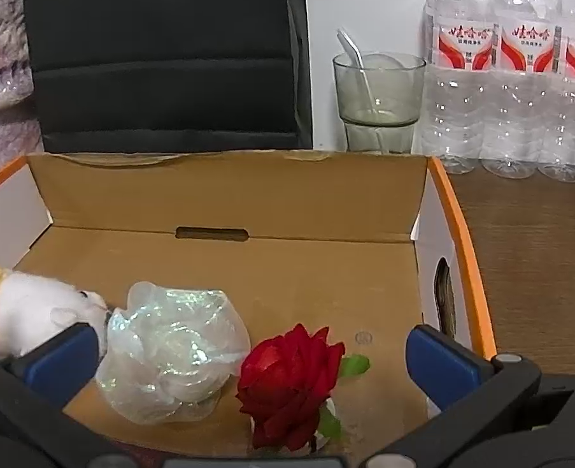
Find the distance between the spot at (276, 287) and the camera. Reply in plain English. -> The spot at (276, 287) lies at roughly 31.5 centimeters from the camera.
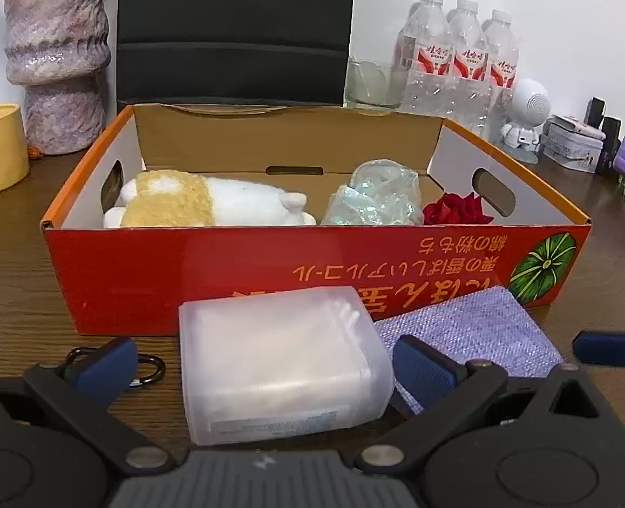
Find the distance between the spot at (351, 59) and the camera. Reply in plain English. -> The spot at (351, 59) lies at roughly 51.5 centimeters from the camera.
